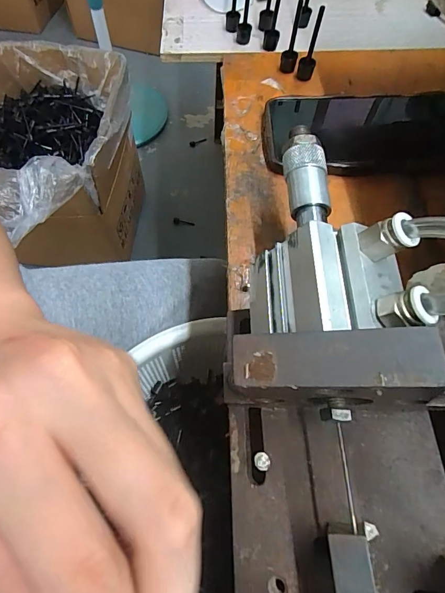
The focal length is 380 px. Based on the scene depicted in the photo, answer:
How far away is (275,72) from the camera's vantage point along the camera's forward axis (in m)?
0.334

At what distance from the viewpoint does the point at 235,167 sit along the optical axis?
0.969ft

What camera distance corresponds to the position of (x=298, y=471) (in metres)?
0.199

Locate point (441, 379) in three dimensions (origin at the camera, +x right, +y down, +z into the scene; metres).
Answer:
(0.067, 0.023, 0.133)

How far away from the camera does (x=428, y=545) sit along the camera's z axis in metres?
0.180

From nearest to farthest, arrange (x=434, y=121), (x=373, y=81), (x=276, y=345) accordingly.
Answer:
(x=276, y=345), (x=373, y=81), (x=434, y=121)

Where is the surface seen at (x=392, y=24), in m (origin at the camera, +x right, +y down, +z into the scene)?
(0.180, -0.294, 0.382)

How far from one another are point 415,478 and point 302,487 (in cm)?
4.8

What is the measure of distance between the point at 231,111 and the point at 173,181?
0.864 m

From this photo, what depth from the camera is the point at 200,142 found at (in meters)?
1.176

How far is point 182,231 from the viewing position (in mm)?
1091

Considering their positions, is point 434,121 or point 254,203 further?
point 434,121

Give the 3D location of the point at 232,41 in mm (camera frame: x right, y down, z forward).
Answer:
(10, -267, 356)

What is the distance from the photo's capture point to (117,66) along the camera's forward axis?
28.05 inches

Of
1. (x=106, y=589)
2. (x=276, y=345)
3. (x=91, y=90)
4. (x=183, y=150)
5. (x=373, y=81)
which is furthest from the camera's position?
(x=183, y=150)

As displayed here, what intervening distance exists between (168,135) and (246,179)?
3.368 feet

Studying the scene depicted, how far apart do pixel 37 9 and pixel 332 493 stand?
196.8 cm

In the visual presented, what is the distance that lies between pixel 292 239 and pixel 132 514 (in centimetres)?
12.5

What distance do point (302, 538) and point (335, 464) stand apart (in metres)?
0.034

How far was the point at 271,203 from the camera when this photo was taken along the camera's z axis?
285 mm

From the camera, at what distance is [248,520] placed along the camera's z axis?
0.197 meters

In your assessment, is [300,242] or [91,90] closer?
[300,242]
